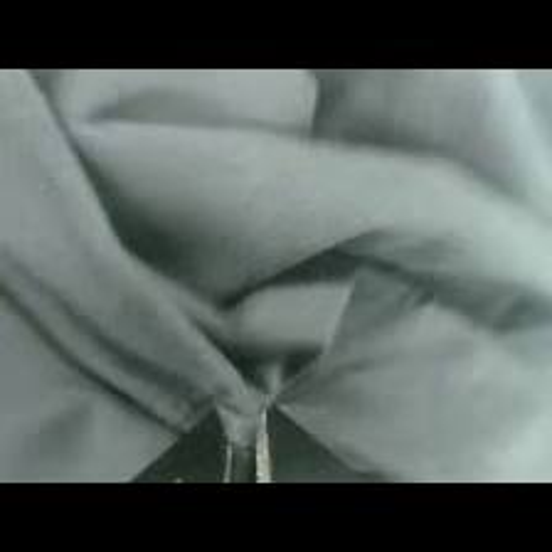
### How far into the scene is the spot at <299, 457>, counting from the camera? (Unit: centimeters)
Approx. 14.5 cm

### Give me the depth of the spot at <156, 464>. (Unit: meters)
Approx. 0.139 m

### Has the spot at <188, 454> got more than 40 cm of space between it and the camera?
No

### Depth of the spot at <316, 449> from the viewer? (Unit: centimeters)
Approx. 14.9 cm

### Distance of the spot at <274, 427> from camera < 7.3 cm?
No

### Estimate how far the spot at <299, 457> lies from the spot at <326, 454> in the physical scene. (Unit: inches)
Approx. 0.3 in

